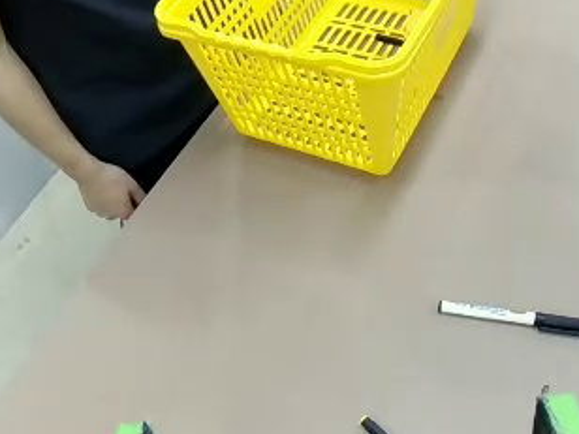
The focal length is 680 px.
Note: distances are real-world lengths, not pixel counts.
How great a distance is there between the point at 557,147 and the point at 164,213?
42.8 centimetres

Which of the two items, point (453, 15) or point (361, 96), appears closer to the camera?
point (361, 96)

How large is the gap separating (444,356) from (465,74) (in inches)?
14.07

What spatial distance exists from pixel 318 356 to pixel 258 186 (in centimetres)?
20.7

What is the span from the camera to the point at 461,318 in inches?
23.54

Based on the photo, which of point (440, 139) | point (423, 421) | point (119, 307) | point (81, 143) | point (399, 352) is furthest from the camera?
point (81, 143)

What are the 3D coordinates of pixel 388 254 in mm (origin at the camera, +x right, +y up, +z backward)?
(95, -36, -650)

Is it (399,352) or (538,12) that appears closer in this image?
(399,352)

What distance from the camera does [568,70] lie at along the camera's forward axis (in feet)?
2.470

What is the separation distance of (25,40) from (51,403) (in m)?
0.455

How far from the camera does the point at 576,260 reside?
2.000 ft

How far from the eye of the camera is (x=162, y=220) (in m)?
0.717

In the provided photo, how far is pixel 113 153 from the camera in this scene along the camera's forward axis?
37.61 inches

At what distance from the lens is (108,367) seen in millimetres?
626

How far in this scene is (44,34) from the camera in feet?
2.603

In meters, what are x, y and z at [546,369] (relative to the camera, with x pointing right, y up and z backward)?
(0.223, -0.133, -0.554)

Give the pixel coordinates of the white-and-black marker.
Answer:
(512,316)

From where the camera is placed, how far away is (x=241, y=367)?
1.991 ft
